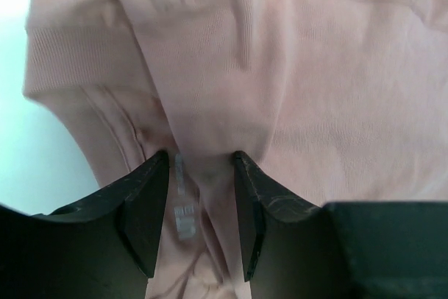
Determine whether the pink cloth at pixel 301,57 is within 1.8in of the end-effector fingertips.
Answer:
Nope.
